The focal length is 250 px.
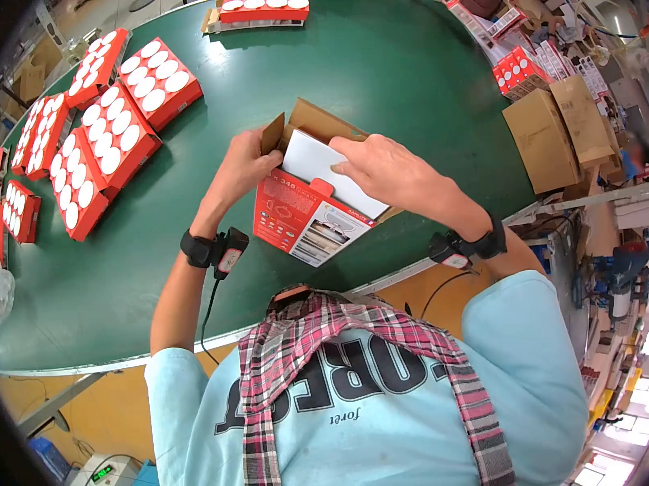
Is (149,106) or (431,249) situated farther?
(149,106)

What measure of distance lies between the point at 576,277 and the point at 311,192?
5.061ft

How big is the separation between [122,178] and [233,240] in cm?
50.4

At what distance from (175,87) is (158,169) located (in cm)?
23.3

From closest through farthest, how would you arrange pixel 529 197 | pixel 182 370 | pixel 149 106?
pixel 182 370 → pixel 149 106 → pixel 529 197

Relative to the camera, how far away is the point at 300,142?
26.8 cm

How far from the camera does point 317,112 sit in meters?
0.291

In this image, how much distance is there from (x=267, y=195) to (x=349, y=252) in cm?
32.2

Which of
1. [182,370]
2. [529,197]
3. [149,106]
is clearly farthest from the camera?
[529,197]

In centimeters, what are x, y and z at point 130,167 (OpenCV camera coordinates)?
(-52.8, -19.3, 49.9)

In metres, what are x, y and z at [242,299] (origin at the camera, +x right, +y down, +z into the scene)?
(-0.218, 0.151, 0.630)

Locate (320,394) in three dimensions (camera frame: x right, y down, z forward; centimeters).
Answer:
(-0.6, 13.2, 18.8)

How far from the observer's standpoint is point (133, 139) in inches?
17.88

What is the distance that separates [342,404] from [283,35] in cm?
99.1

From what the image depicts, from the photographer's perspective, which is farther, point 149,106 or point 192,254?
point 149,106

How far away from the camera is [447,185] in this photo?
22.2 centimetres

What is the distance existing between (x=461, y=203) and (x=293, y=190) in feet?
0.740

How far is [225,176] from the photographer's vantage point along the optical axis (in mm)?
265

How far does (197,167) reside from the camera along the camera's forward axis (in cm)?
60.1

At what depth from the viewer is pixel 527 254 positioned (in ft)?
0.819

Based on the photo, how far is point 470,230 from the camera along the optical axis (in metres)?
0.225

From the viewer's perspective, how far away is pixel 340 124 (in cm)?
29.6
